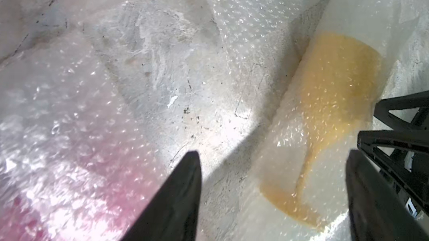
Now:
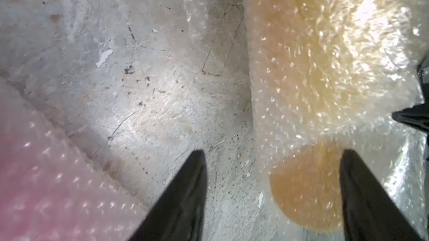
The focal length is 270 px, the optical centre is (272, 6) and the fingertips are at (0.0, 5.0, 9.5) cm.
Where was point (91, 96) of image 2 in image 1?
[163, 128]
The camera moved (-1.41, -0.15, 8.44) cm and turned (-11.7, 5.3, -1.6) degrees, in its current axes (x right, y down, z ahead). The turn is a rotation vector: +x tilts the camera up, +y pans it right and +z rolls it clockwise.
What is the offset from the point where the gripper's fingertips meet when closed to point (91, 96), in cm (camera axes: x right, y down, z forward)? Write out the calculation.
Match in image 1: (163, 128)
Lens distortion: small
With the camera's turn undone = (163, 128) rotated by (11.7, -5.3, 1.6) degrees = (139, 67)
Shift in x = 139 - 91 = 48 px
Pixels from centre = 139 - 272 = -133 px
Depth = (focal length * move right - pixels from centre * move ahead) / shift = (270 * (-1.41) - (-133) * 8.44) / 48 = (-380.7 - (-1122.52)) / 48 = 741.82 / 48 = 15.5 cm
Right of the camera: about -10.4 cm
Down from the camera: about 4.8 cm
Offset = (right, down, depth) - fingertips = (-10.4, 4.8, 15.5) - (0.0, 5.0, 9.5) = (-10.4, -0.2, 6.0) cm
Between the fingers? no
